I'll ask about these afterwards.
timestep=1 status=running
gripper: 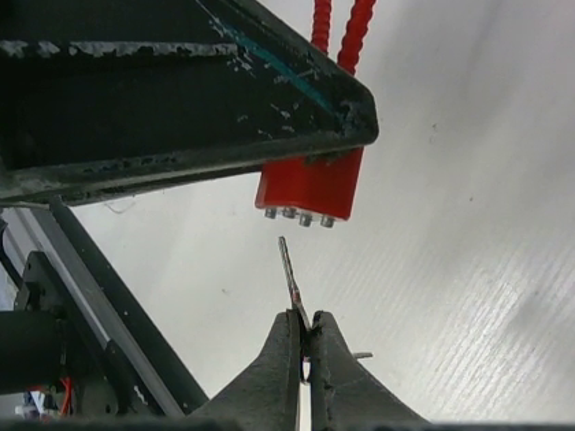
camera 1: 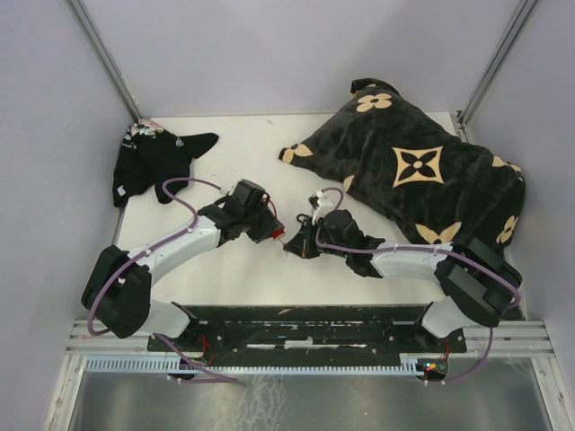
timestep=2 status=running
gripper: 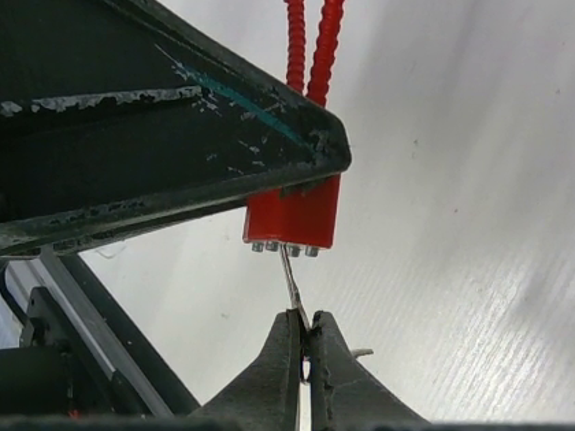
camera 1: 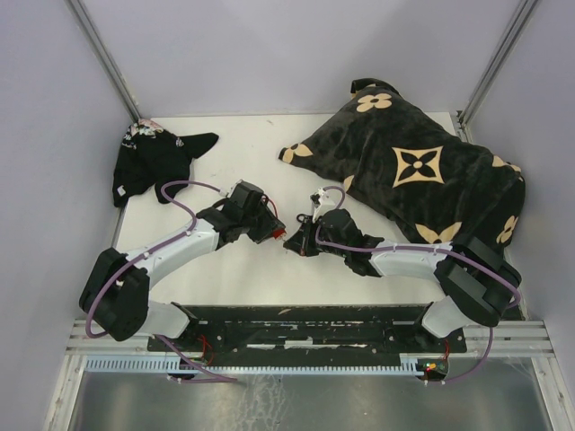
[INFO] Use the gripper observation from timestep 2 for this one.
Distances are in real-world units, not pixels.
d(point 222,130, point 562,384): 14.4cm.
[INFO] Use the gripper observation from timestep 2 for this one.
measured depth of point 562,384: 17.4cm.
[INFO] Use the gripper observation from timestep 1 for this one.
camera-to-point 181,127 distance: 11.1cm.
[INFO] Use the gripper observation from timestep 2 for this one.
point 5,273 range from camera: 54.9cm.
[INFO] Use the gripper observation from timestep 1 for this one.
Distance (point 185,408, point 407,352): 16.7cm.
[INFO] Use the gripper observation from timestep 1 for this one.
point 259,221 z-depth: 28.9cm.
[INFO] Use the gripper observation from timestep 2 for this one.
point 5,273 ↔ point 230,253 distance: 35.2cm.
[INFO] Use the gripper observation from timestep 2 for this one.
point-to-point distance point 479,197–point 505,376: 6.8cm.
